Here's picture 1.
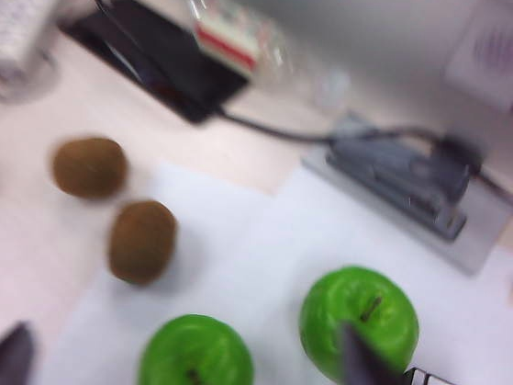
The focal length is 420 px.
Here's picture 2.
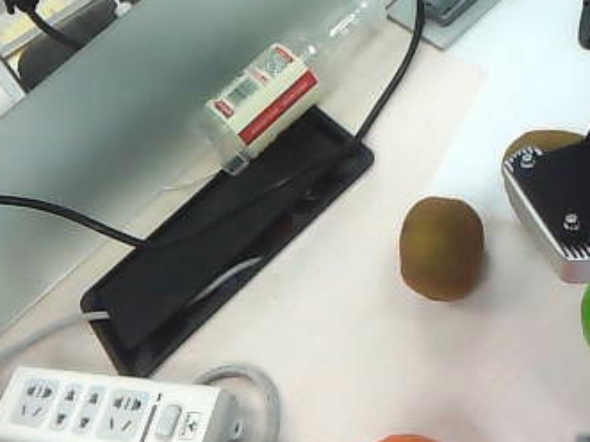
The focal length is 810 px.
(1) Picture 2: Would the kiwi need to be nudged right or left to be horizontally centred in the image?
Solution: Left.
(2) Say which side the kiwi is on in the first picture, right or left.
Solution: Left.
